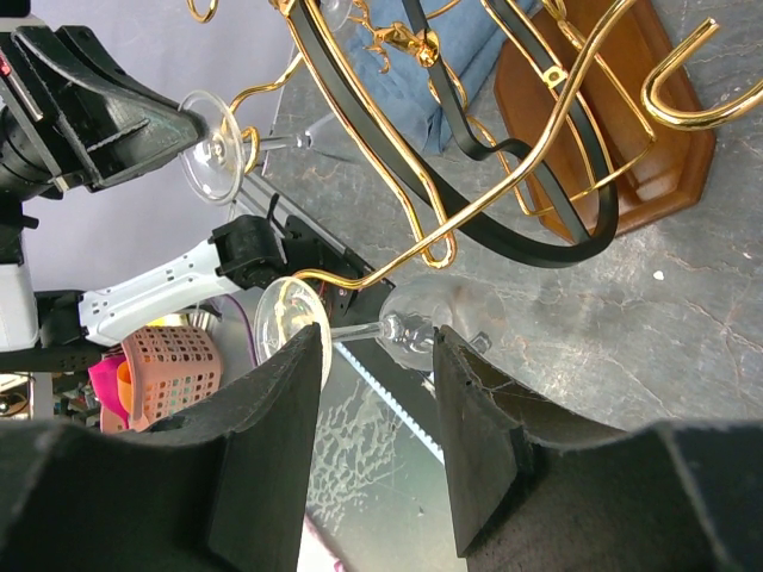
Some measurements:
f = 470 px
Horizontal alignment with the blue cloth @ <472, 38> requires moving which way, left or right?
right

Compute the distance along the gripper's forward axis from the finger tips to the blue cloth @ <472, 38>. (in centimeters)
38.5

